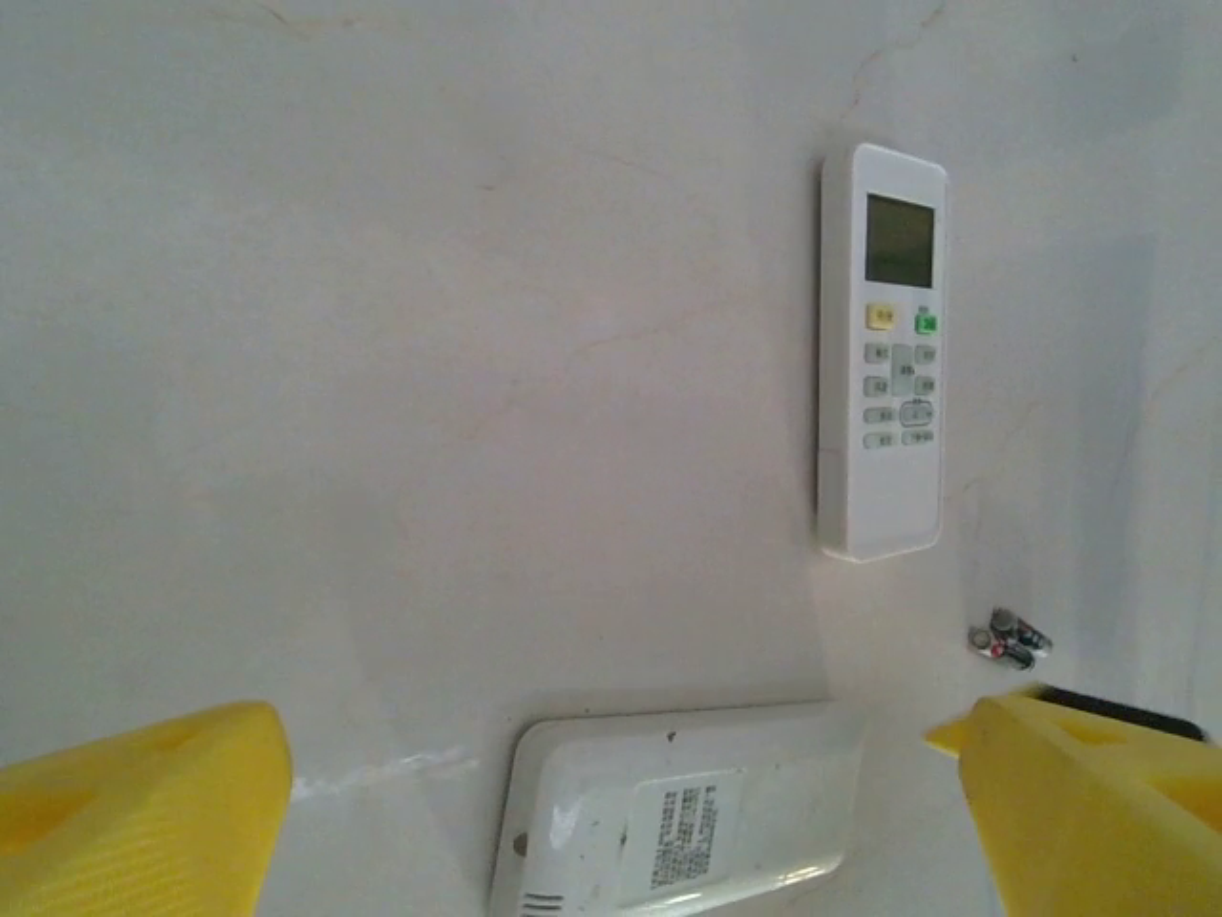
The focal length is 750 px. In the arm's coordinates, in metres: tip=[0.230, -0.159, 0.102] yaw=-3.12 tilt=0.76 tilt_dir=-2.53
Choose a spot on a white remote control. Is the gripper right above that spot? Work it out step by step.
White remote control: pixel (884, 195)
Where the gripper would land: (374, 603)
Error right in the picture ~ 0.158 m
Error up in the picture ~ 0.108 m
Picture right, in the arm's axes = (cos(yaw), sin(yaw)) = (cos(-3.12), sin(-3.12)) = (-1.000, -0.022)
Picture up, in the arm's axes = (-sin(yaw), cos(yaw)) = (0.022, -1.000)
Move = error right * picture right + error up * picture up = 0.158 * (-1.000, -0.022) + 0.108 * (0.022, -1.000) = (-0.156, -0.111) m
Target = tip + move = (0.230, -0.159) + (-0.156, -0.111) = (0.074, -0.270) m
Length of the move = sqrt((-0.156)**2 + (-0.111)**2) = 0.191 m
Lined up (within 0.02 m)? 0.191 >= 0.02, so no
